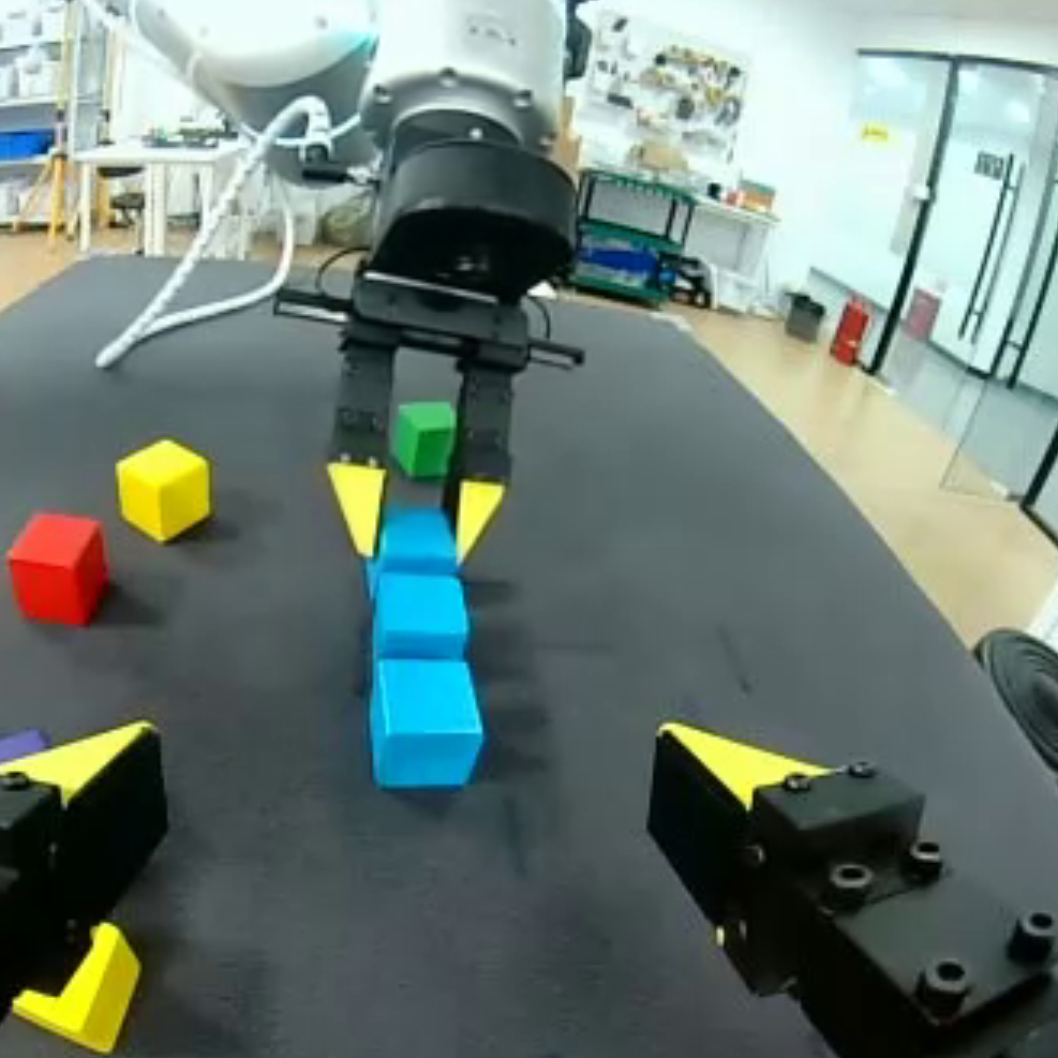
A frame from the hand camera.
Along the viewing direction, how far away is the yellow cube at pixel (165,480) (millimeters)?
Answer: Roughly 273 mm.
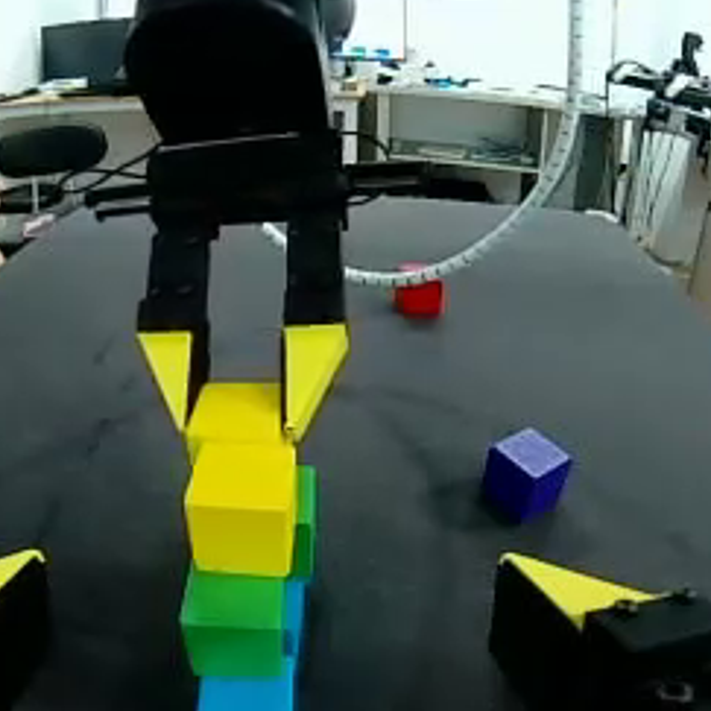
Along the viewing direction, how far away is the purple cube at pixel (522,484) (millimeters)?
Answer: Roughly 268 mm.
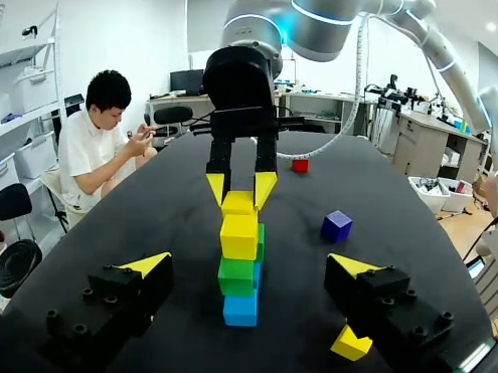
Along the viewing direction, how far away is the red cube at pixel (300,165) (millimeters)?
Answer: Roughly 467 mm.
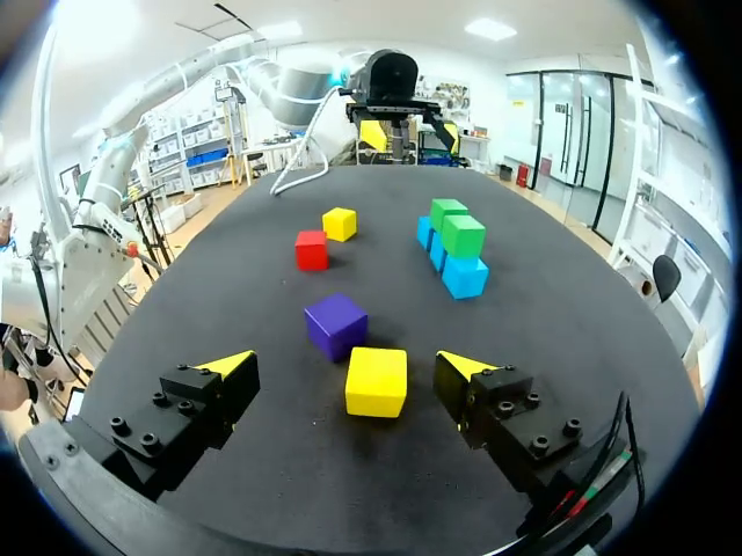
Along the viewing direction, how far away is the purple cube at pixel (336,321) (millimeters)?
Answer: Roughly 147 mm.
